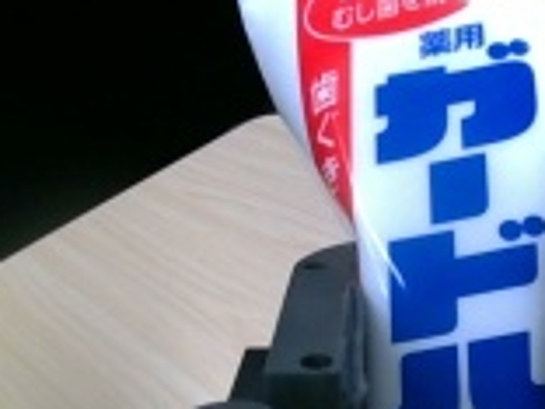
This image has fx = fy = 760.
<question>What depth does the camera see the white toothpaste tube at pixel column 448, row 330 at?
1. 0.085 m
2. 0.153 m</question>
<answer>1.</answer>
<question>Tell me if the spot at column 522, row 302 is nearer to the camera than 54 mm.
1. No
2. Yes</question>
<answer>1.</answer>
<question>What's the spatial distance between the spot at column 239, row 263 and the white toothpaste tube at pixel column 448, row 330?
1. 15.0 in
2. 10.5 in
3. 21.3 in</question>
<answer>1.</answer>
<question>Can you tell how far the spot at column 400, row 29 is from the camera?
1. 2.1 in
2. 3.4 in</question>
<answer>2.</answer>
